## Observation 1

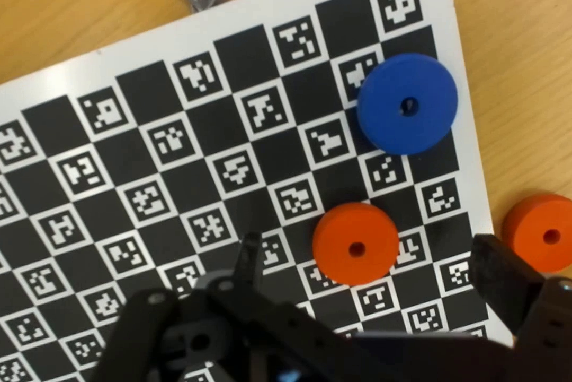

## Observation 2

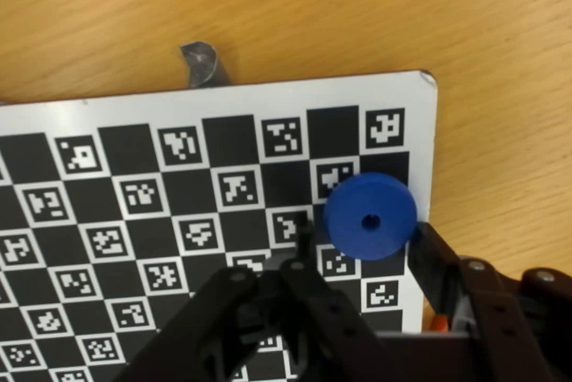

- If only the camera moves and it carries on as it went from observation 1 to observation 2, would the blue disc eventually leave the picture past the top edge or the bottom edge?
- the bottom edge
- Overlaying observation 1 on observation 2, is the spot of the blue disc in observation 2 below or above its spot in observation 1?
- below
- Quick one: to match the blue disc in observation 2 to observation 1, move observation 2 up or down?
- up
